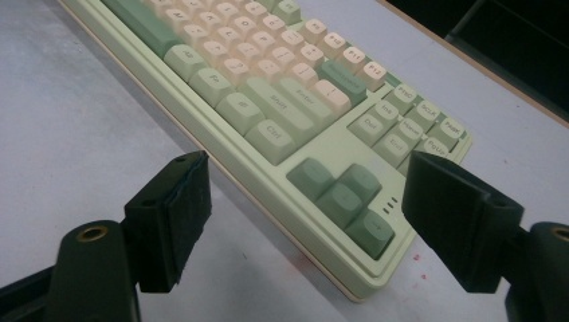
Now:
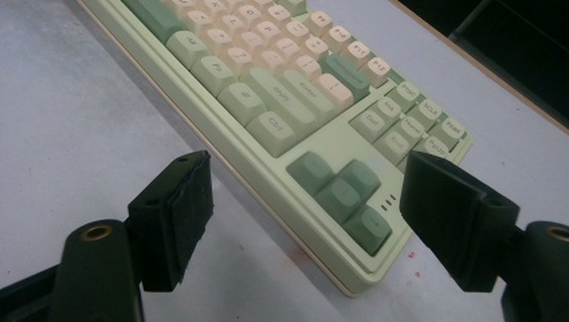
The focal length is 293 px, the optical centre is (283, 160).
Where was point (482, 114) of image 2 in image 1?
[481, 113]
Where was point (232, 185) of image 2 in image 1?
[234, 195]
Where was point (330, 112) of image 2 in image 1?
[328, 117]
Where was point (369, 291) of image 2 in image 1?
[375, 296]
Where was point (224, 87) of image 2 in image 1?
[222, 98]
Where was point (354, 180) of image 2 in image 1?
[355, 184]
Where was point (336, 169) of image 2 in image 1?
[336, 174]
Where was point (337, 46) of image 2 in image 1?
[332, 52]
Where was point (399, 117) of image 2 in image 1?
[397, 119]
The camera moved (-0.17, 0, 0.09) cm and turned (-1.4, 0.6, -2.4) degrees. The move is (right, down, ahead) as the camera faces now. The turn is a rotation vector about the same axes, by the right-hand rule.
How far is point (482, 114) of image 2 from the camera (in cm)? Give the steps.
Same point in image 1: (481, 113)
Lens distortion: small
With the camera's turn undone = (481, 113) rotated by (1.4, -0.6, 2.4) degrees = (479, 114)
Parallax in x = 479 - 482 = -3 px, too small to triangulate
Estimated depth ≈ 30.9 cm
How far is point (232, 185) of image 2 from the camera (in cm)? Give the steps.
Same point in image 1: (234, 195)
Lens distortion: small
With the camera's turn undone = (234, 195) rotated by (1.4, -0.6, 2.4) degrees = (230, 186)
Parallax in x = 230 - 232 = -2 px, too small to triangulate
Estimated depth ≈ 15.3 cm
